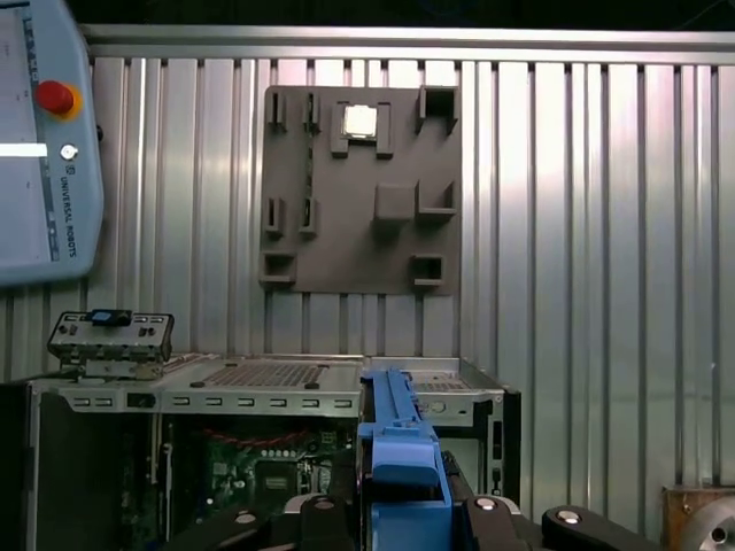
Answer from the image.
Point [236, 321] lies at roughly 0.477 metres from the camera.
The range from the camera to the pale grey teach pendant at [46, 150] is 0.444 metres.
The range from the camera to the red round button at [56, 96] is 0.426 metres.
Point [697, 176] has a depth from the camera of 0.485 metres.
The scene depth at point [566, 52] is 0.487 metres.
The depth of point [464, 437] is 0.320 metres.
